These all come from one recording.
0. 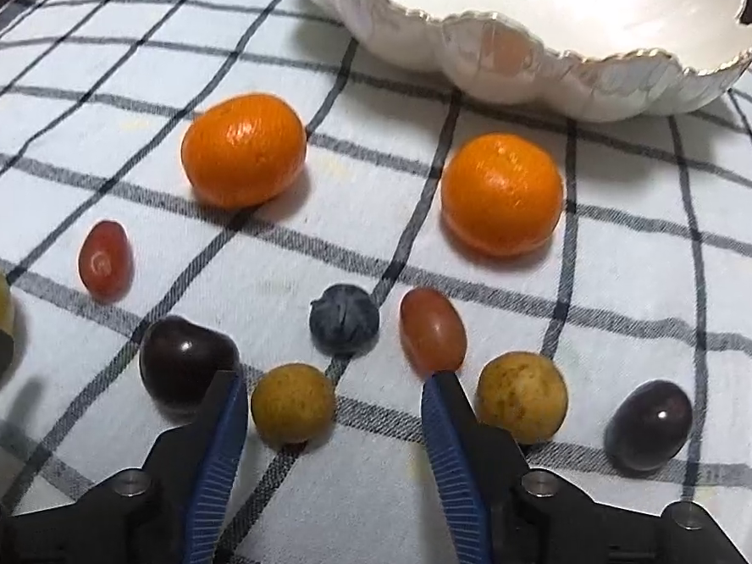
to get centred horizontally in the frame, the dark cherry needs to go right.
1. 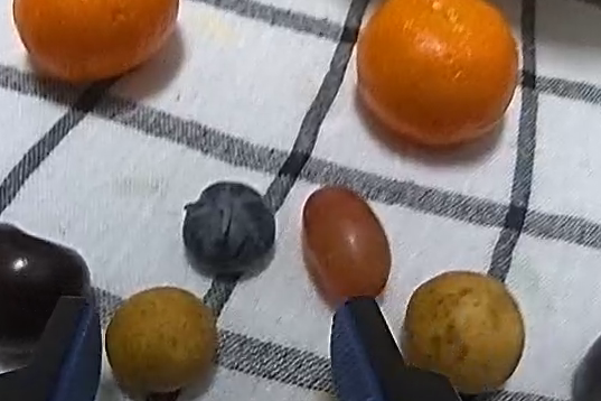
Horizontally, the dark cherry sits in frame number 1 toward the left.
